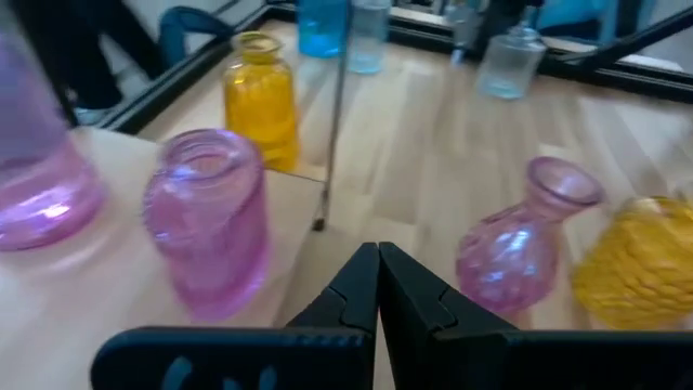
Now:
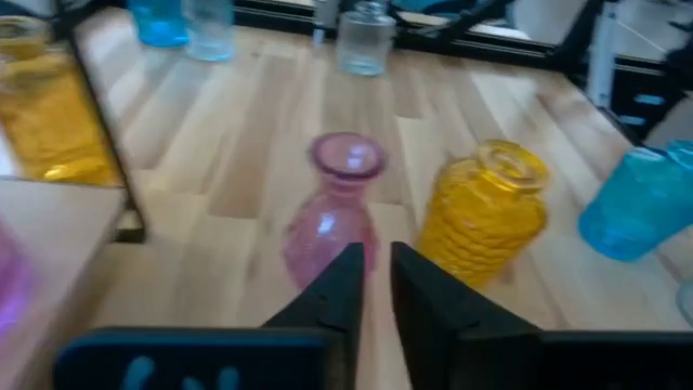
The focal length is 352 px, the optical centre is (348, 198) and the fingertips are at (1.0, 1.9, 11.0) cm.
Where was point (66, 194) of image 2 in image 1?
[279, 180]
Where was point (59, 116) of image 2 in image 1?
[269, 113]
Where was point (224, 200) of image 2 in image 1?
[385, 204]
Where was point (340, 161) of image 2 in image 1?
[555, 185]
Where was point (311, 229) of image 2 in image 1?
[497, 245]
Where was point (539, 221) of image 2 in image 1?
out of view
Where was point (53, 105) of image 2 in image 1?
[266, 102]
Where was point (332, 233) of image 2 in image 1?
[524, 251]
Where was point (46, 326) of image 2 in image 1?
[283, 292]
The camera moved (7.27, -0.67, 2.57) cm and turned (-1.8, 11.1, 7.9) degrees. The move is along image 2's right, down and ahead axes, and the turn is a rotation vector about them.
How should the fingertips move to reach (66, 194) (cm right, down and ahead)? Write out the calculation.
In image 1: (279, 180)
Lens distortion: small
With the camera's turn undone = (279, 180) rotated by (1.8, -11.1, -7.9) degrees = (202, 183)
Parallax in x = 202 − 66 = 136 px
Pixels from centre = 202 − 348 = -146 px
Depth = (focal length × move right − pixels from centre × move ahead) / parallax = (352 × 7.27 − (-146) × 2.57) / 136 = (2559.04 − (-375.22)) / 136 = 2934.26 / 136 = 21.6 cm
Right of the camera ≈ -17.6 cm
Down from the camera ≈ -0.2 cm
Offset = (right, down, depth) − fingertips = (-17.6, -0.2, 21.6) − (1.0, 1.9, 11.0) = (-18.6, -2.1, 10.6) cm
Between the fingers? no
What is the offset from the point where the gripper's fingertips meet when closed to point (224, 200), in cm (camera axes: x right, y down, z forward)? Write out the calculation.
In image 1: (385, 204)
Lens distortion: small
With the camera's turn undone = (385, 204) rotated by (1.8, -11.1, -7.9) degrees = (317, 193)
Parallax in x = 317 − 224 = 93 px
Pixels from centre = 317 − 348 = -31 px
Depth = (focal length × move right − pixels from centre × move ahead) / parallax = (352 × 7.27 − (-31) × 2.57) / 93 = (2559.04 − (-79.67)) / 93 = 2638.71 / 93 = 28.4 cm
Right of the camera = (x − centre x) × depth / focal length = (224 − 348) × 28.4 / 352 = -10.0 cm
Down from the camera = (y − centre y) × depth / focal length = (200 − 198) × 28.4 / 352 = 0.2 cm
Offset = (right, down, depth) − fingertips = (-10.0, 0.2, 28.4) − (1.0, 1.9, 11.0) = (-11.0, -1.7, 17.4) cm
Between the fingers? no
